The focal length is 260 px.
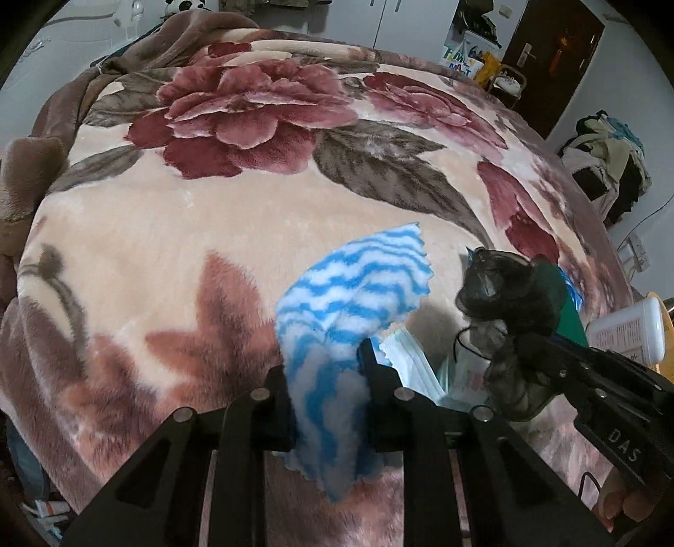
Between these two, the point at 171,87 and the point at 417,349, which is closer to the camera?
the point at 417,349

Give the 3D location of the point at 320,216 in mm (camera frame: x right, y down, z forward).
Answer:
(-17, -70, 274)

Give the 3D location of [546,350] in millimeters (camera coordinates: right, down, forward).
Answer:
(118, 39, 107)

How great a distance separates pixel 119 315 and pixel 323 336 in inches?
7.85

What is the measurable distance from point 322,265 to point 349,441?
0.092m

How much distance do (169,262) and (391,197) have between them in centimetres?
27.7

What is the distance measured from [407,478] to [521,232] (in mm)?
416

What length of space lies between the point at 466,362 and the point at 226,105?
0.608 meters

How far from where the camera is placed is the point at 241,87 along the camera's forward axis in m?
0.470

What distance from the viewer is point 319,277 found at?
13.7 cm

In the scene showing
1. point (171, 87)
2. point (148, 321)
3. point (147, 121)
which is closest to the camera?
point (148, 321)

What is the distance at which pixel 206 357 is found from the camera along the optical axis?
7.30 inches

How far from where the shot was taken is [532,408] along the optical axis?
0.116m

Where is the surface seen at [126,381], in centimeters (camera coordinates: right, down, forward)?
(-16.8, 8.0, 14.6)

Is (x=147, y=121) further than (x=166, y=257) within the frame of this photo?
Yes

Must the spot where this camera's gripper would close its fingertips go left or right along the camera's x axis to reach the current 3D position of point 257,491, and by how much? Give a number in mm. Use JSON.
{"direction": "left", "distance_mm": 18}

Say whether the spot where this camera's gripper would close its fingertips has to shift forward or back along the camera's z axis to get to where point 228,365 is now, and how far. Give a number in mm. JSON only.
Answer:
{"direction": "forward", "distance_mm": 58}

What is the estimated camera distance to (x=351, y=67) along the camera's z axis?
55.6cm

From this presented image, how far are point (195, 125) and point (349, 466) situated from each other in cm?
54.5

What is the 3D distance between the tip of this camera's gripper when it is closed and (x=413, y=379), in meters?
0.104

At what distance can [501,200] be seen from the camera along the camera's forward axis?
14.13 inches

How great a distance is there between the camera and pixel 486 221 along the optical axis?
32.9 centimetres

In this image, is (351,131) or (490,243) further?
(351,131)

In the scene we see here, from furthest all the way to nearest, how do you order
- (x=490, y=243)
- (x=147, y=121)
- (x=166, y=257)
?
(x=147, y=121)
(x=490, y=243)
(x=166, y=257)

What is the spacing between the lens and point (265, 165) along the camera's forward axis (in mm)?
339

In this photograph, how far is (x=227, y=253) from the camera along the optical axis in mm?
233

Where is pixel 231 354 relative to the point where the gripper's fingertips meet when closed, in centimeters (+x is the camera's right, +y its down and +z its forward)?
(-8.6, 2.4, 6.4)
